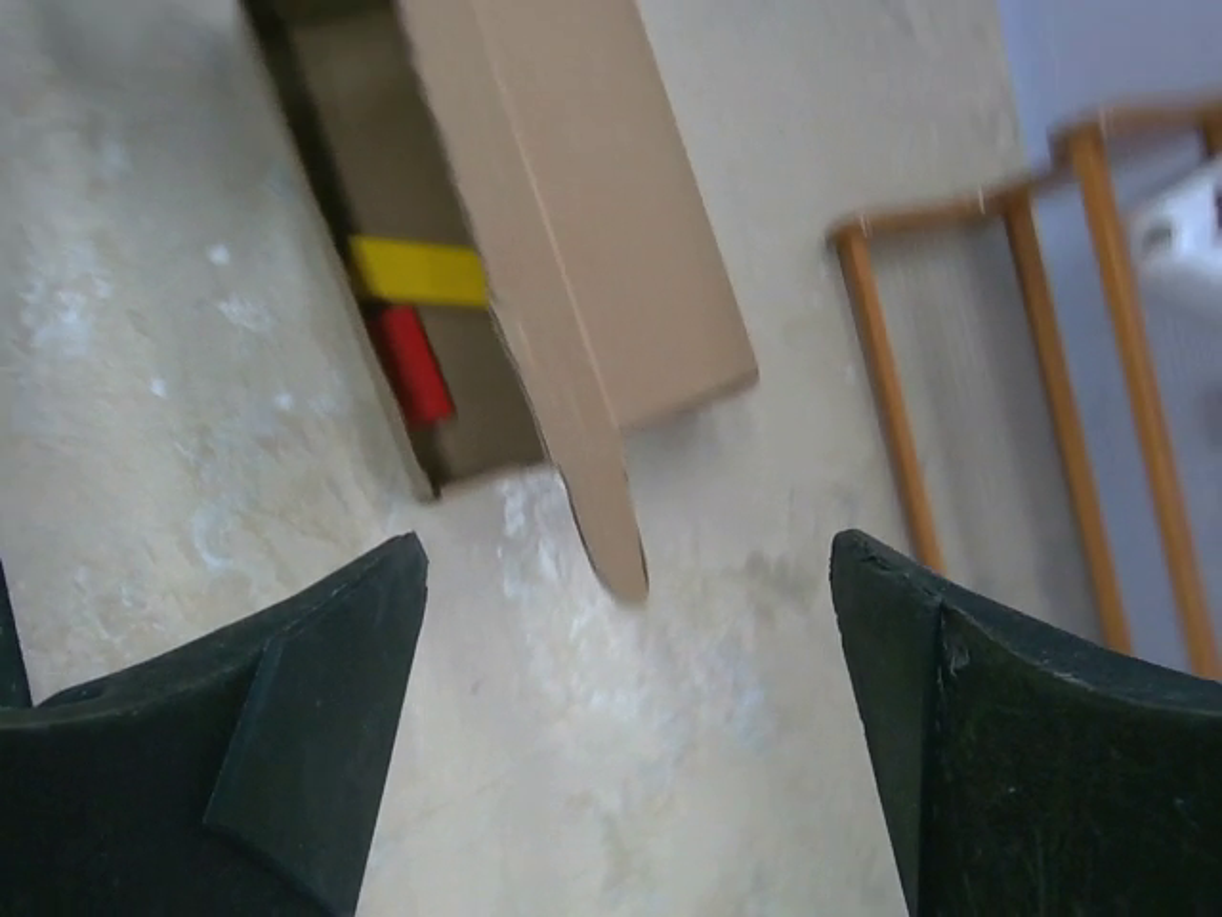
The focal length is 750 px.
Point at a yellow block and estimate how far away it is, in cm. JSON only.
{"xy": [401, 272], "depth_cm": 38.0}
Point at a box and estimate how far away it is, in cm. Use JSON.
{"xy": [548, 119], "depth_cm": 35.8}
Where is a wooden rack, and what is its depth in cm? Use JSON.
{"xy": [1083, 144], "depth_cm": 37.8}
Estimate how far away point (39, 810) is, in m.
0.055
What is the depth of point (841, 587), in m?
0.141
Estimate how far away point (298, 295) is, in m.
0.374
